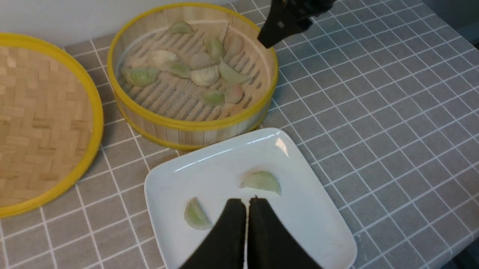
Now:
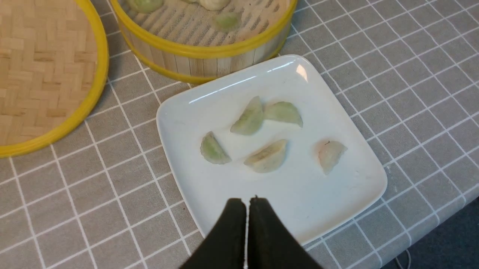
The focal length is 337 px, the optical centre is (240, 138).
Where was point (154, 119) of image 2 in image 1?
[142, 184]
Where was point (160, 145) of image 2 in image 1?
[145, 209]
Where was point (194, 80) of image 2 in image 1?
[181, 148]
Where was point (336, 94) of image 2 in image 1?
[311, 164]
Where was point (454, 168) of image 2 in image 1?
[418, 237]
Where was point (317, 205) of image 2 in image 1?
out of view
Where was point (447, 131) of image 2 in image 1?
[412, 202]
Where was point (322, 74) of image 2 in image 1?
[299, 145]
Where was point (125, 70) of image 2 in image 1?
[118, 136]
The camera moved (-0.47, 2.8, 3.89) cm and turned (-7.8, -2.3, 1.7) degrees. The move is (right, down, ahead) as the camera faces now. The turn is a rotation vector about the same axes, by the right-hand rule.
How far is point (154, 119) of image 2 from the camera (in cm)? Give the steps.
Match in image 1: (142, 184)
Lens distortion: small
Corrected for the turn = (142, 184) rotated by (7.8, 2.3, -1.7) degrees = (158, 140)
Shift in y = 140 - 119 = 21 px
Pixels from centre = 140 - 138 = 2 px
Depth = (focal length * move down - pixels from centre * move ahead) / shift = (337 * 2.8 - 2 * 3.89) / 21 = (943.6 - 7.78) / 21 = 935.82 / 21 = 44.6 cm
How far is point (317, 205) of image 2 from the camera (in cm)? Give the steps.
Match in image 1: out of view, so can't triangulate
Estimated depth ~ 41.0 cm
